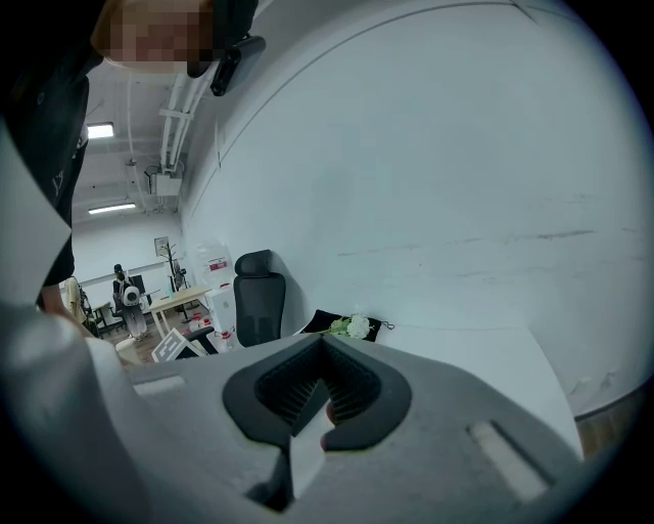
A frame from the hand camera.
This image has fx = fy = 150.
What distance separates the spot at pixel (461, 223) from the spot at pixel (235, 290) in centimeters?
134.1 cm
Depth reading at the spot at pixel (340, 294) in centimeters?
Looks like 70.5 cm.
How far is the spot at pixel (235, 290) from where the picture was taken in centimeters?
107.6 cm or so.
depth from camera for the spot at pixel (236, 226)
(Unit: centimeters)
About 121.7 cm from the camera.
From where this photo was taken, how far away is the spot at pixel (232, 126) in centimeters?
Roughly 106.6 cm.
Need depth of the spot at pixel (461, 223) from the camera. (Unit: centimeters)
The depth is 37.9 cm.
Estimate depth: the spot at pixel (283, 362). (Unit: centimeters)
Depth: 6.6 cm.
